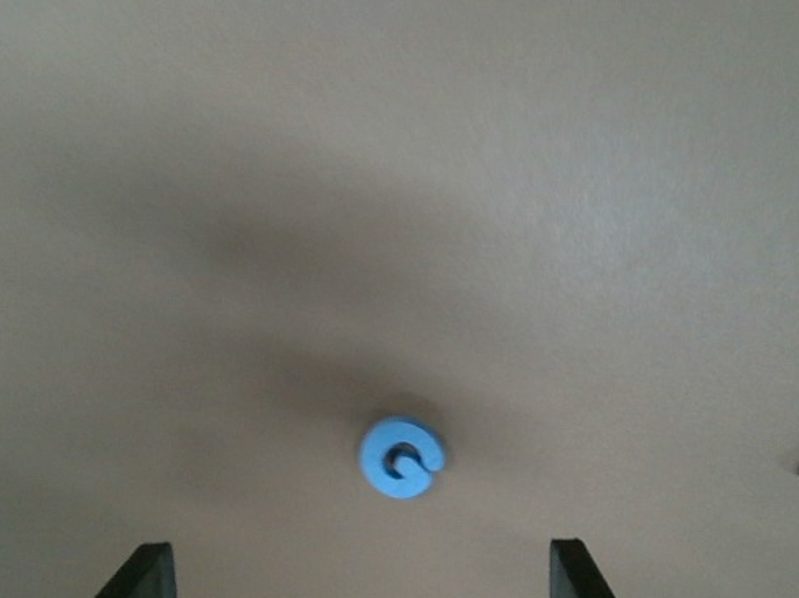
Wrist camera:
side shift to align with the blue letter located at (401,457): right by 10 millimetres
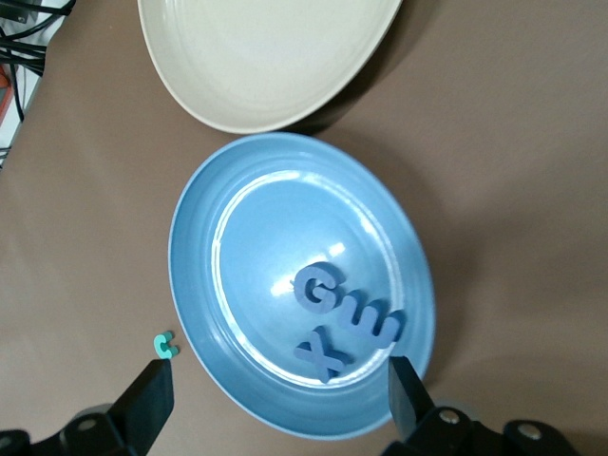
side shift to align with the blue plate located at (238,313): left by 40 millimetres
